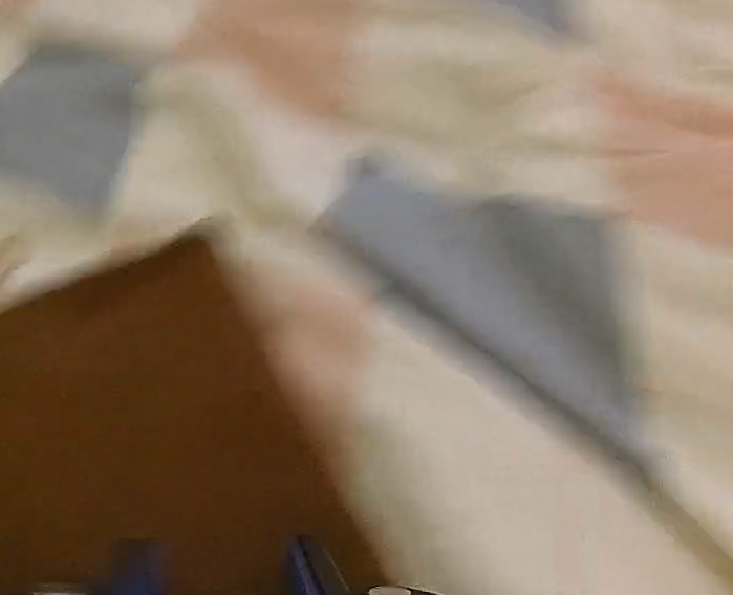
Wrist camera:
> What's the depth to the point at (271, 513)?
6.9 in or so.
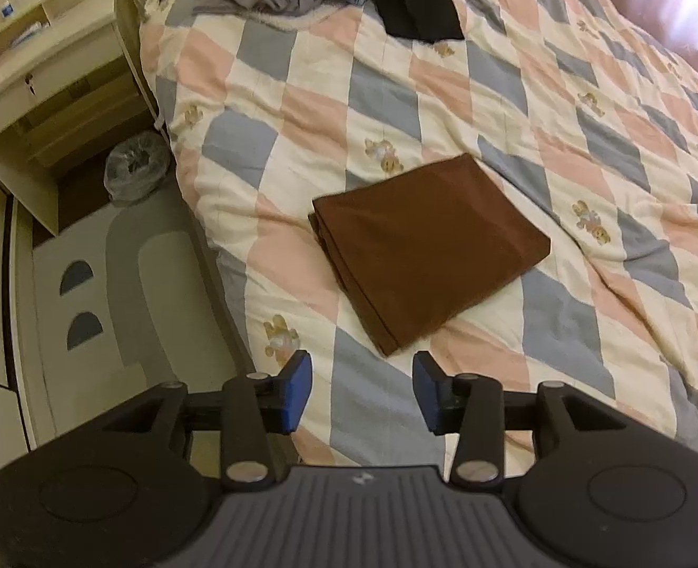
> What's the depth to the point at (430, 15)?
26.7 in or so.
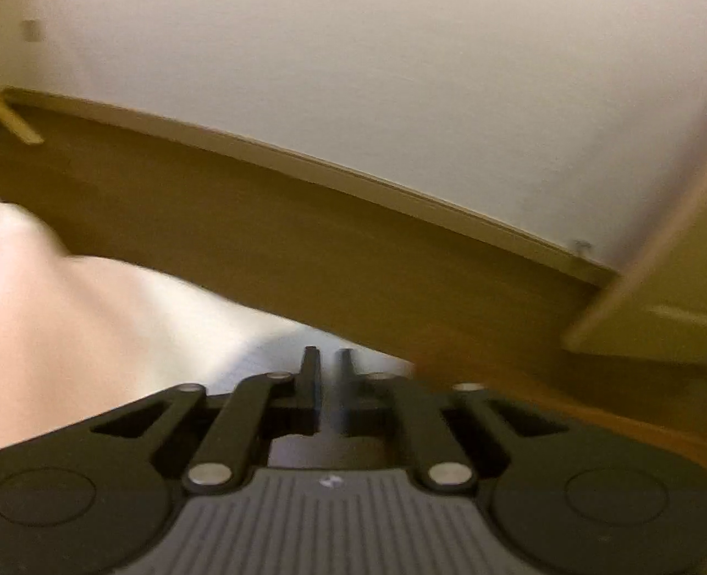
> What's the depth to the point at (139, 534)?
1.8 in or so.
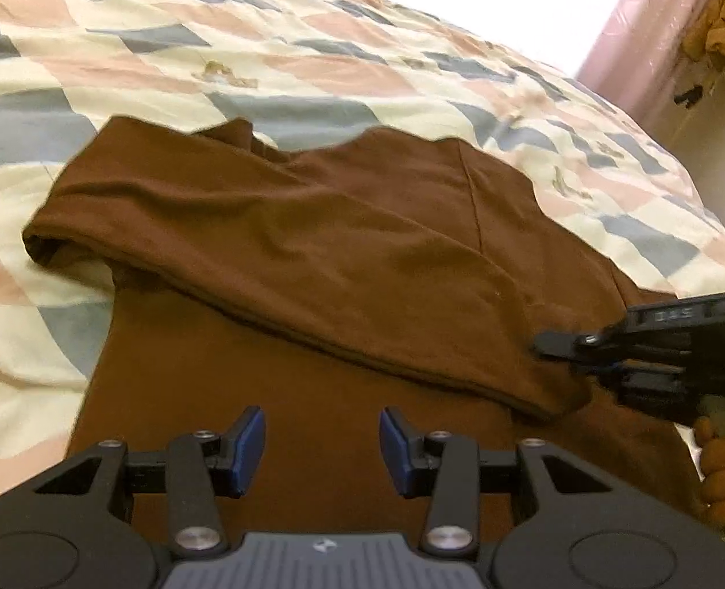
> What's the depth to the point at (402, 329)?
9.4 in or so.
